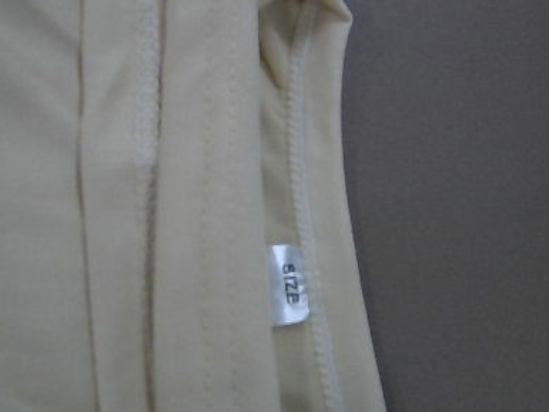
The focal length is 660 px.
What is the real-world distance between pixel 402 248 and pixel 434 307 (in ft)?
0.059

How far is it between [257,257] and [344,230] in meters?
0.030

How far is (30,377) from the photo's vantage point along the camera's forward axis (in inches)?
5.96

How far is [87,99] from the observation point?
16.4 cm

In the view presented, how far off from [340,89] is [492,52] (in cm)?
5.7

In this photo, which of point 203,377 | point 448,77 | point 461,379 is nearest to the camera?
point 203,377

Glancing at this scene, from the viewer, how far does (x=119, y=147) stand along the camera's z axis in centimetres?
16.1

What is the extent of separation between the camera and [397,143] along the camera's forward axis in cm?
19.4

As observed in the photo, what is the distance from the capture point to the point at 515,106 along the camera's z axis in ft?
0.683

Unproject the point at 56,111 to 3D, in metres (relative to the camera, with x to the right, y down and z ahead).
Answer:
(-0.055, -0.024, 0.163)

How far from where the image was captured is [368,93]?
19.6 centimetres

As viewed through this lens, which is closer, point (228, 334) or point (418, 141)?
point (228, 334)

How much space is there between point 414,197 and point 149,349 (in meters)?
0.086

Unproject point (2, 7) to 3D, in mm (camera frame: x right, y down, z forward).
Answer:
(-70, -51, 166)

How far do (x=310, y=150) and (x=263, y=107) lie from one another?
0.018 meters

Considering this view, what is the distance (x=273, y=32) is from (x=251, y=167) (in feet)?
0.152

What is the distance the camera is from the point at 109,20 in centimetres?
16.9

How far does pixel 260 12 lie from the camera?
185 millimetres

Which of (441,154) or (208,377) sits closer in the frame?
(208,377)

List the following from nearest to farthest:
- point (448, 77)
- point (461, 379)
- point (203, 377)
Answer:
point (203, 377) → point (461, 379) → point (448, 77)

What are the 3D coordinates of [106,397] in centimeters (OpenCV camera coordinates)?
(-3.9, 4.4, 15.4)

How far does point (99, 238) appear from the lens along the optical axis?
158 millimetres

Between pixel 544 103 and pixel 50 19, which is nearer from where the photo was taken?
pixel 50 19
